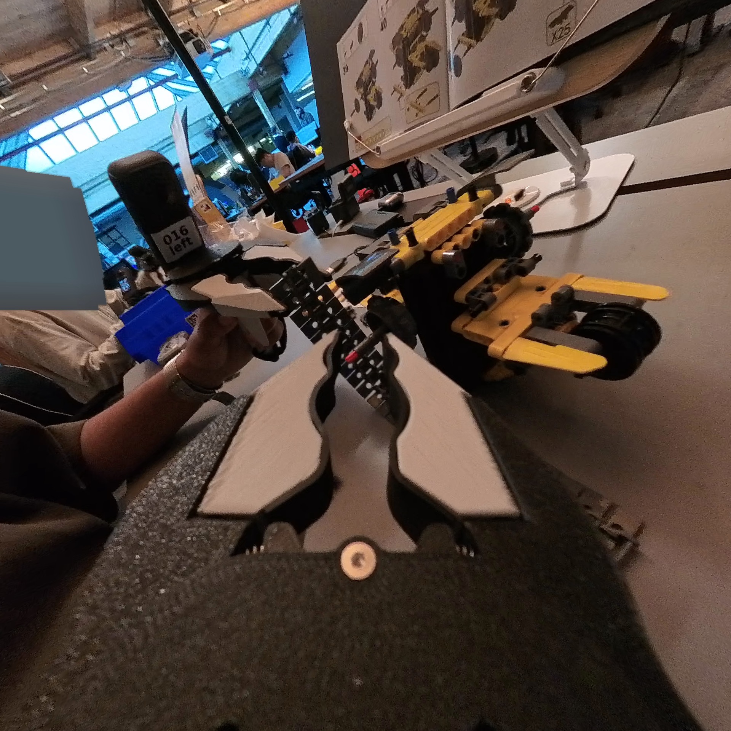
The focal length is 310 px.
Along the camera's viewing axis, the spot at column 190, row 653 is 4.2 cm out.
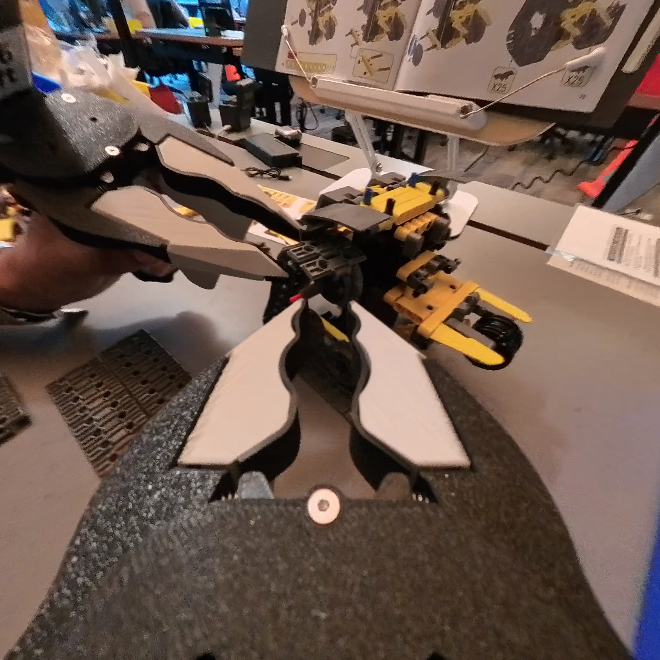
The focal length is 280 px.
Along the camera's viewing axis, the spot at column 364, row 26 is 29.1 cm out.
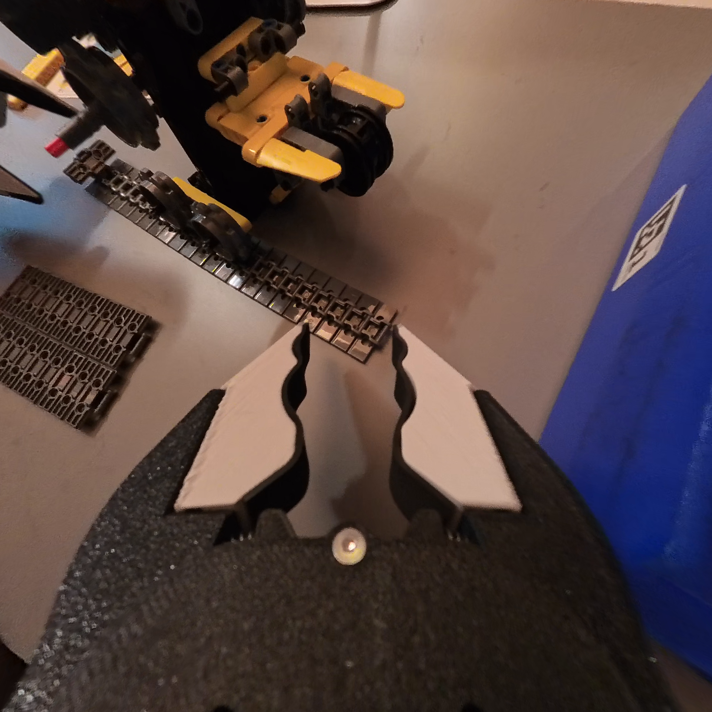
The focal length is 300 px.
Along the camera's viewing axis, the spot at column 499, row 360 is 16.3 cm out.
